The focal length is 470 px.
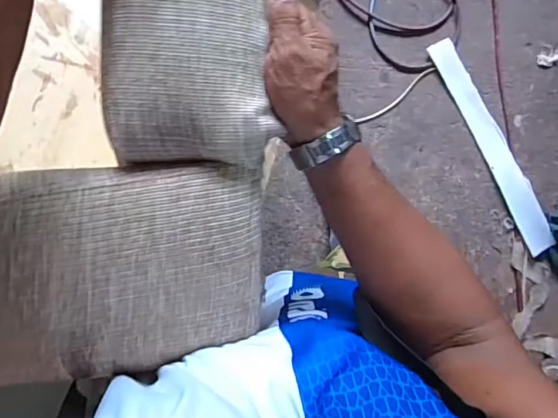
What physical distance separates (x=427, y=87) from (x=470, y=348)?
3.552ft

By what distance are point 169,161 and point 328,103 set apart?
0.436 feet

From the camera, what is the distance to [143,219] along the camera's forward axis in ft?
1.212

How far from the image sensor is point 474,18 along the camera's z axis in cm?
128.3

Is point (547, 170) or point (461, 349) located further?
point (547, 170)

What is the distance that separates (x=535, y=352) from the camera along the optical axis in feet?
4.517

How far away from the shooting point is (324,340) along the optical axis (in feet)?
1.175

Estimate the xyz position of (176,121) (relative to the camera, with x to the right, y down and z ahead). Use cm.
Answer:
(-7.6, -6.7, 35.5)

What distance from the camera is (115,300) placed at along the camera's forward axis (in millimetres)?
377

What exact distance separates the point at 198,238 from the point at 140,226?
1.72 inches

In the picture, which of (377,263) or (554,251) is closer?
(377,263)

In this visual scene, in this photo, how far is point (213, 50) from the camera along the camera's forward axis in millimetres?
348

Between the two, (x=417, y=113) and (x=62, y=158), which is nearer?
(x=62, y=158)

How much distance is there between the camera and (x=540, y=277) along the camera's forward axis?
4.402ft

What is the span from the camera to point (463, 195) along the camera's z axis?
4.377 ft

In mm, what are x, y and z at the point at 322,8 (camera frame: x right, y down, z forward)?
(125, -571, 1283)

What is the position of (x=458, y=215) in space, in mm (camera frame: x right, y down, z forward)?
(529, 17, 1343)

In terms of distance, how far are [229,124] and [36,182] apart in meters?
0.151

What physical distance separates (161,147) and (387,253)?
197mm

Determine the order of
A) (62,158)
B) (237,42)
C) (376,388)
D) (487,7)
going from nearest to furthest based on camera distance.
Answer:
(376,388) < (237,42) < (62,158) < (487,7)

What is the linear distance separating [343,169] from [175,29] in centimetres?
16.5

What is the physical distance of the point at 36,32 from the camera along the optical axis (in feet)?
2.593

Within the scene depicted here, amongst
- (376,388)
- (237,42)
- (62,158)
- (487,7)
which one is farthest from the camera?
(487,7)
